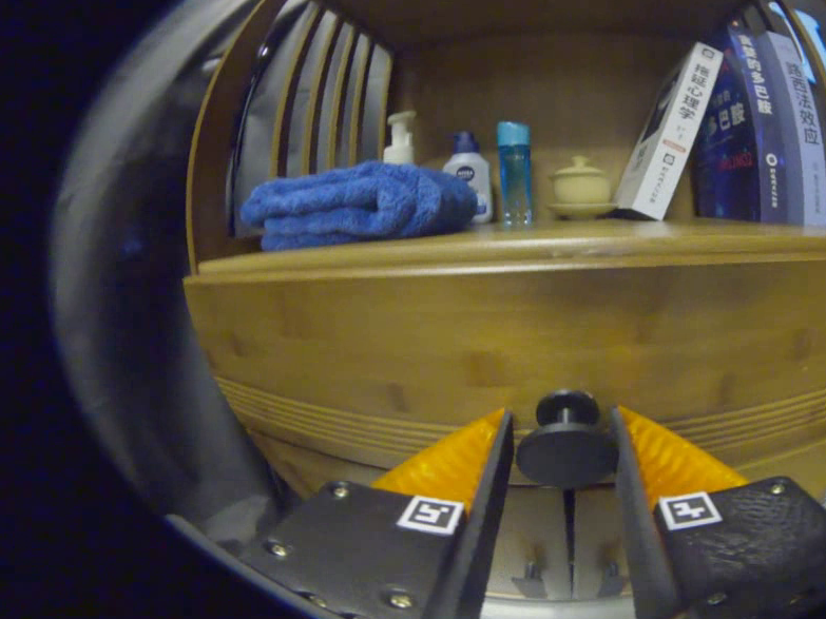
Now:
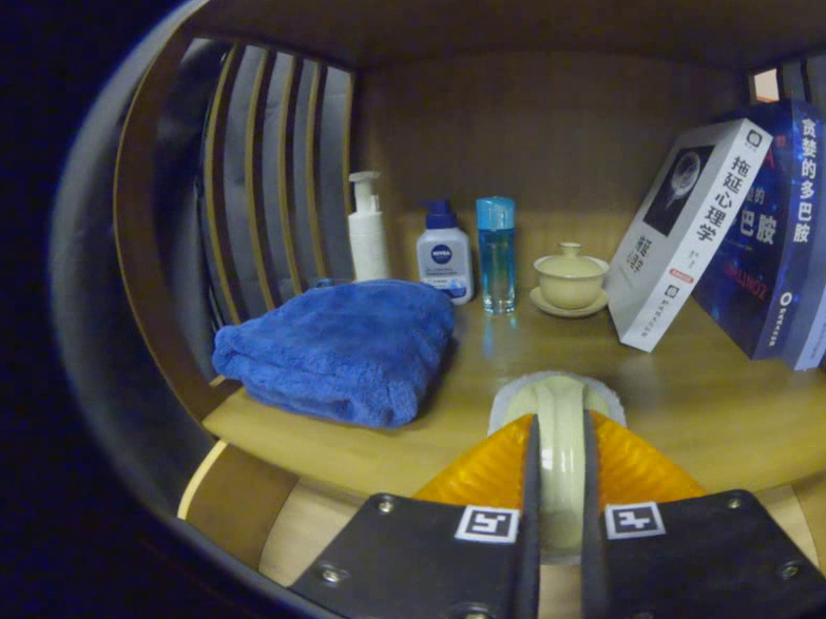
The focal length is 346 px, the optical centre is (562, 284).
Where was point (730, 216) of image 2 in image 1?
[703, 103]
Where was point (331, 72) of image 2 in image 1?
[377, 49]
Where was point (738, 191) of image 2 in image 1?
[705, 85]
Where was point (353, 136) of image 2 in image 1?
[390, 104]
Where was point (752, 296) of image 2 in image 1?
[743, 169]
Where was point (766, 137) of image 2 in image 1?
[717, 53]
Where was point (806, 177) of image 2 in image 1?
[753, 69]
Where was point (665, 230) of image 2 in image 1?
[656, 129]
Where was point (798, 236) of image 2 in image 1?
[762, 109]
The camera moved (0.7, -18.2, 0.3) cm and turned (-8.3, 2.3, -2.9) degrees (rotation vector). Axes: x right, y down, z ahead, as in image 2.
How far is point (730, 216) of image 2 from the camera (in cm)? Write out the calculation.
Match in image 1: (703, 103)
Lens distortion: too large to triangulate
Depth by eye ≈ 25.7 cm
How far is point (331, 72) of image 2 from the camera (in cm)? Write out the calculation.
Match in image 1: (377, 49)
Lens distortion: too large to triangulate
Depth by eye ≈ 26.7 cm
